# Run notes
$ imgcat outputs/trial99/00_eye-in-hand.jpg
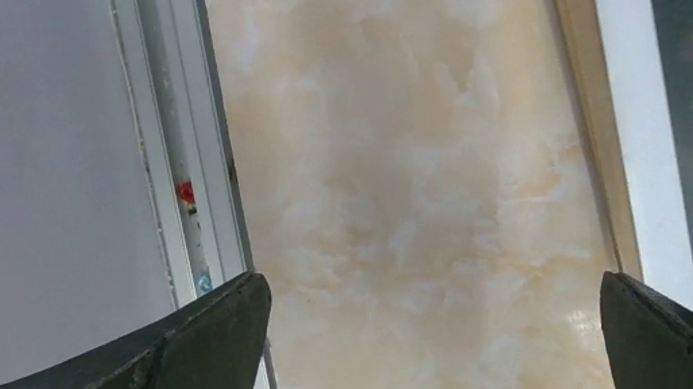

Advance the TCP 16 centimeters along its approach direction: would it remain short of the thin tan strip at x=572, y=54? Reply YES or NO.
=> NO
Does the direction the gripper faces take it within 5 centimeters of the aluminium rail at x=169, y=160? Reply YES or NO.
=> NO
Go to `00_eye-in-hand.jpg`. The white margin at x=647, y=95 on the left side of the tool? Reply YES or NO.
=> NO
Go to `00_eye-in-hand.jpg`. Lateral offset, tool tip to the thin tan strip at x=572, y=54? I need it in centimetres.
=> 4.4 centimeters to the right
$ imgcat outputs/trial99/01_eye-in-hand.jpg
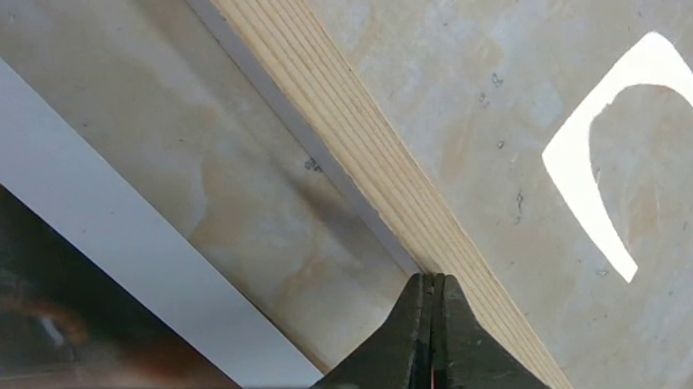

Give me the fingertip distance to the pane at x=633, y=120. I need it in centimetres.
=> 10.2 centimeters
